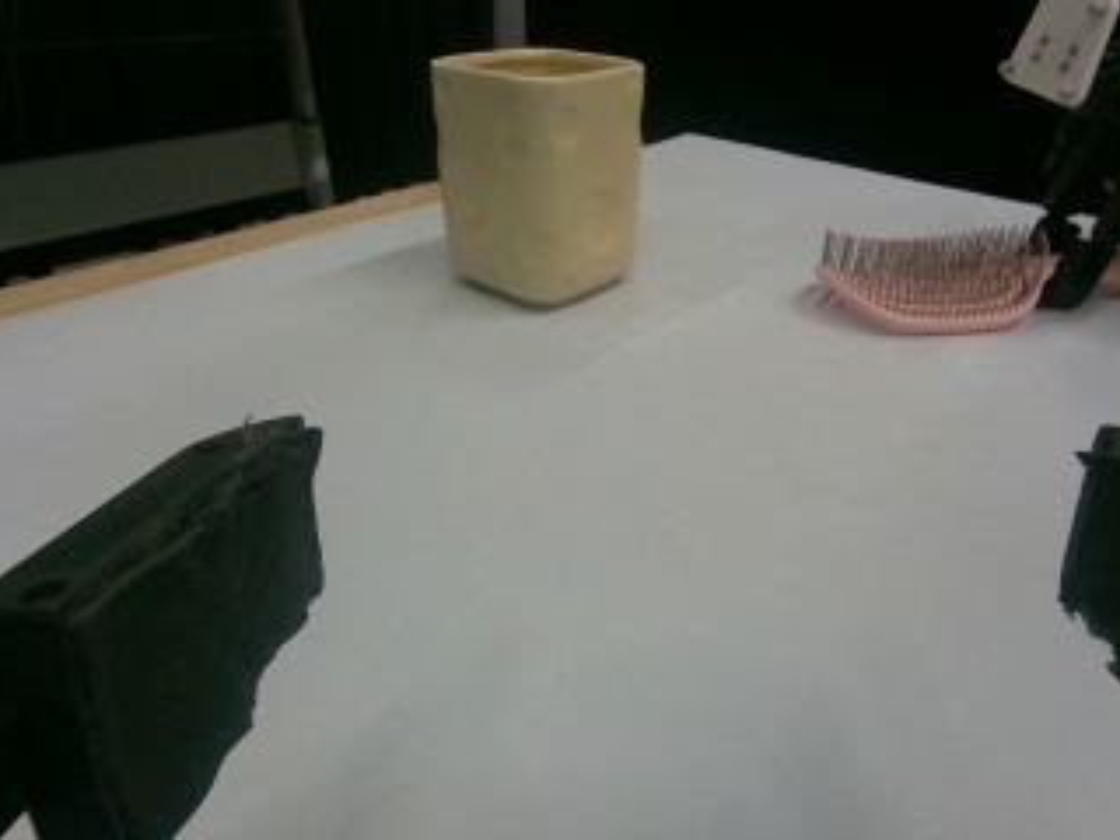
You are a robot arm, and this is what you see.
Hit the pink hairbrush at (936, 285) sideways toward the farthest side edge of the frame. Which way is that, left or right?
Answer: left
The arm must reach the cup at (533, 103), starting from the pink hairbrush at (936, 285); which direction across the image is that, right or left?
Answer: left
